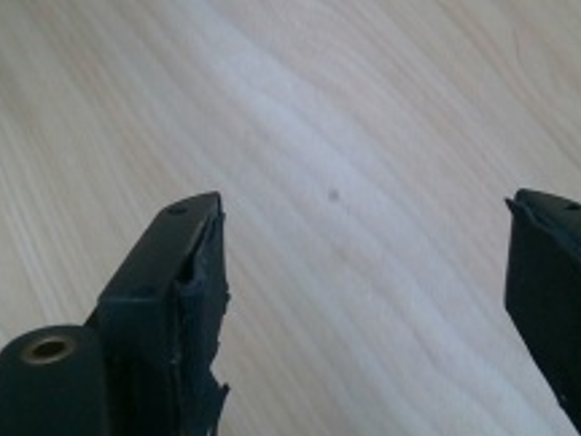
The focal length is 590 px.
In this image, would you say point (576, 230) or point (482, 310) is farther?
point (482, 310)

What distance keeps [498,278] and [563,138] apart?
72mm

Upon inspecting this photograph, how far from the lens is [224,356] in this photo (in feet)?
0.628

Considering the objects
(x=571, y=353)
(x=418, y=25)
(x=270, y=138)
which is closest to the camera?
(x=571, y=353)

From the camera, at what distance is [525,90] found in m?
0.246

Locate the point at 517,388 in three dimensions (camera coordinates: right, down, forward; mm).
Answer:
(79, 59, 201)

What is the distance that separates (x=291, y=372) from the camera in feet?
0.631

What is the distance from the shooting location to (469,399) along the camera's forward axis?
197mm

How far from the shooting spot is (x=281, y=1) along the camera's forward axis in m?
0.245

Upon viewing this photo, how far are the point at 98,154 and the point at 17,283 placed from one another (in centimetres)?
5.1

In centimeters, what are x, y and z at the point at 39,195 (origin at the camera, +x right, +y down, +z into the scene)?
(-8.5, -0.8, 20.2)

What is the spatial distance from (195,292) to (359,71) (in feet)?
0.592

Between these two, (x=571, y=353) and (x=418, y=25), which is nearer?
(x=571, y=353)

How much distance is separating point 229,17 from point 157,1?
3.0cm

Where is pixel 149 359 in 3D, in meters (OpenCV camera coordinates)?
(-0.016, 0.016, 0.069)

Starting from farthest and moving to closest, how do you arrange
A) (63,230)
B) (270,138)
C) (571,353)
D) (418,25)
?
(418,25), (270,138), (63,230), (571,353)

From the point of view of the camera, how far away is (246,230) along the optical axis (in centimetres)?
20.7

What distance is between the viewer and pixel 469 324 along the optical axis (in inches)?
8.12

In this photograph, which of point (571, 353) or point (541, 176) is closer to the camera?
point (571, 353)

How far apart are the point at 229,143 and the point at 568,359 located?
0.524ft

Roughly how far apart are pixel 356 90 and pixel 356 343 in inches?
3.97

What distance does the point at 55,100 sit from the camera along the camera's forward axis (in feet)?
0.705

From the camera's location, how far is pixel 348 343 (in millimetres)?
198
